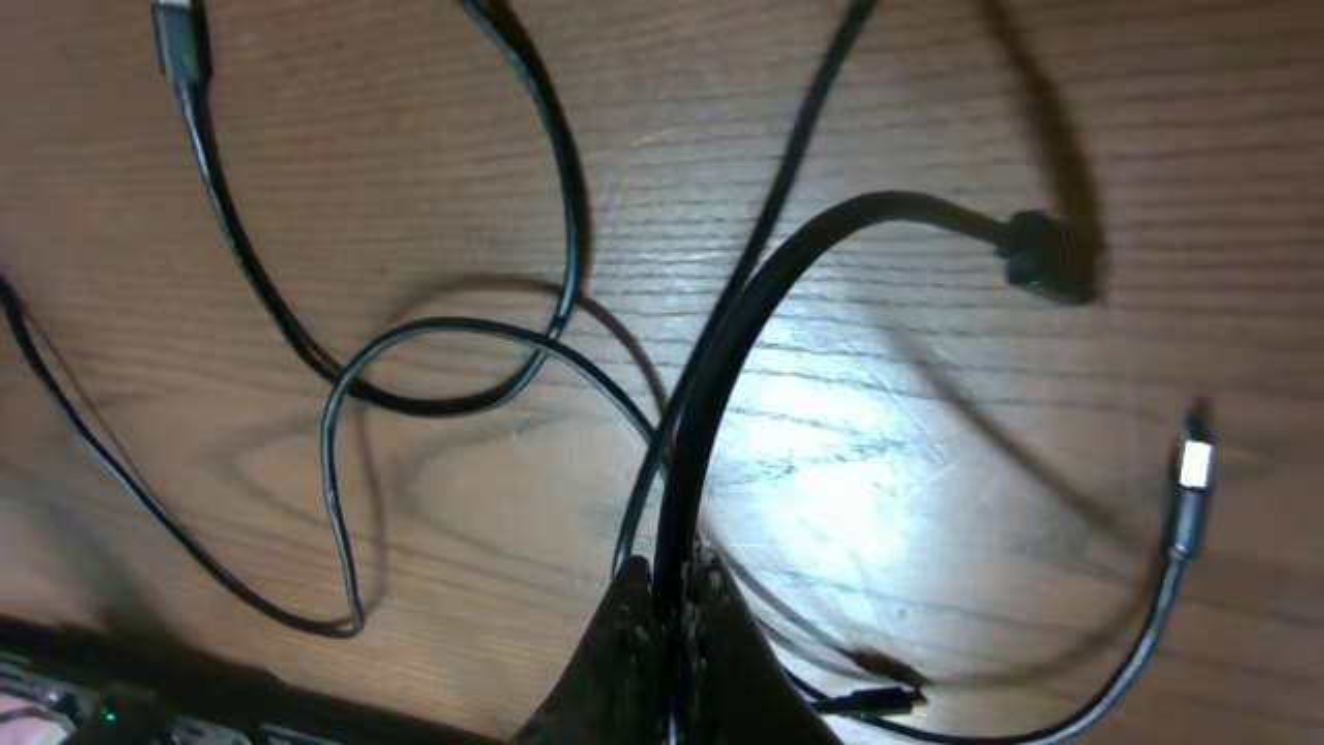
Prompt: What's the grasp width for the black plug near (1049, 255)? Roughly is fine.
Response: 22 mm

